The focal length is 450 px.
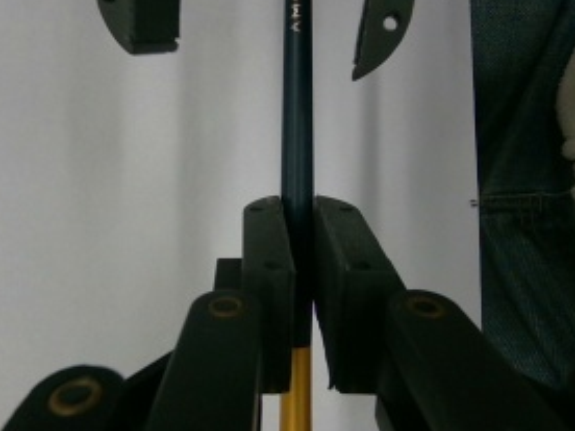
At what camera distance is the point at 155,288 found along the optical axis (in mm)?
185

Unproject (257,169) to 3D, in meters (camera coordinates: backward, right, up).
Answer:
(-0.186, -0.013, 0.019)

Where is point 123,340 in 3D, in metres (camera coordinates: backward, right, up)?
(-0.184, -0.068, -0.052)

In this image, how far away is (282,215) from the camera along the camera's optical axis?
0.09m

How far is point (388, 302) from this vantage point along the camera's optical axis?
67mm

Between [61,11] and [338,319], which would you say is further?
[61,11]

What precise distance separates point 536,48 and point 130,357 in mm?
230

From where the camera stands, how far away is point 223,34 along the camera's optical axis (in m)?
0.19

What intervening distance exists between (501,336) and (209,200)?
0.16 m

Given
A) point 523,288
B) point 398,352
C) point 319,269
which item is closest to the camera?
point 398,352

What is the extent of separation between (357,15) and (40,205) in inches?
6.15

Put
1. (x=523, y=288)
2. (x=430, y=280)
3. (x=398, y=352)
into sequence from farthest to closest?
(x=523, y=288) → (x=430, y=280) → (x=398, y=352)

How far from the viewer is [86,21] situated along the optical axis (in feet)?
0.62

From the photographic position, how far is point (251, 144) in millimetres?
186

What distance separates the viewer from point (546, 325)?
231 mm

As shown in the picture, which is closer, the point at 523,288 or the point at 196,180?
the point at 196,180

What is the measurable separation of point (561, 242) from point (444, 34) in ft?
0.41

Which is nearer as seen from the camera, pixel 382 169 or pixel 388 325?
pixel 388 325

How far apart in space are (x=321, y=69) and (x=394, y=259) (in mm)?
83

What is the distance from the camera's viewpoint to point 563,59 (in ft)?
0.71

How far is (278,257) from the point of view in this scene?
73 millimetres

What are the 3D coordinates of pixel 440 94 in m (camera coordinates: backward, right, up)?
(-0.184, 0.061, 0.049)

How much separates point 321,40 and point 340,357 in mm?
149
